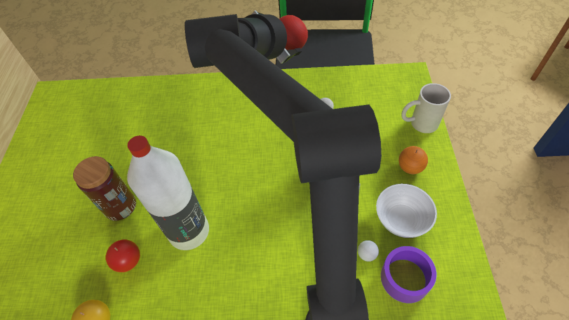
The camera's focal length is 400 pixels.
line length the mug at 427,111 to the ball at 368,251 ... 14.0 inches.
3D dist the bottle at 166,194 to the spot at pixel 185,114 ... 16.9 inches.
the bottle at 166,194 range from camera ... 25.8 inches.
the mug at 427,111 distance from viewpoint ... 36.0 inches.
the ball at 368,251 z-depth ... 30.5 inches.
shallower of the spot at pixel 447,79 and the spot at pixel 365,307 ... The spot at pixel 365,307.
